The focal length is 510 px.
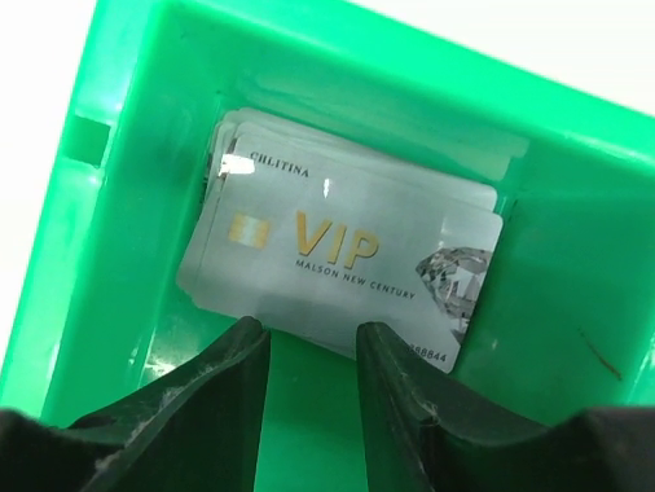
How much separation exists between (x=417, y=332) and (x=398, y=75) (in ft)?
0.272

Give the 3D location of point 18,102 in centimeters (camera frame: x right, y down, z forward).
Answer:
(-8.8, -4.1, 14.7)

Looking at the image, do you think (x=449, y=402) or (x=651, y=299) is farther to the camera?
(x=651, y=299)

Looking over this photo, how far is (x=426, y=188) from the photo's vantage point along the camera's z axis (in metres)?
0.151

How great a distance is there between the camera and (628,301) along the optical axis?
0.366 ft

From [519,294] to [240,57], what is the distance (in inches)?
3.93

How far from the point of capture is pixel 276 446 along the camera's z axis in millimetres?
168

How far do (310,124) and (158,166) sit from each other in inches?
1.82

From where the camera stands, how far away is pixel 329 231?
0.150 meters

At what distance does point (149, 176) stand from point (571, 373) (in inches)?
4.25

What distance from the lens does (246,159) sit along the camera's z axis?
0.480 ft

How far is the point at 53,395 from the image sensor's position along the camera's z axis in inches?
3.93

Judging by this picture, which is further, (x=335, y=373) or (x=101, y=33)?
(x=335, y=373)

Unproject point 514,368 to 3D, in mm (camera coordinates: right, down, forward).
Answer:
(53, 34, 145)

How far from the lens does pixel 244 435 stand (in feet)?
0.359

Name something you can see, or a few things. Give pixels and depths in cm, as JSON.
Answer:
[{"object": "silver-grey credit card", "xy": [342, 260], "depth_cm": 15.2}, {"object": "green bin", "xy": [115, 219], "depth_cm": 10.3}]

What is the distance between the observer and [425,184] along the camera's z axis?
0.151 meters

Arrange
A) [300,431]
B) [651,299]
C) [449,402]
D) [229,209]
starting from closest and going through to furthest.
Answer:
[449,402]
[651,299]
[229,209]
[300,431]
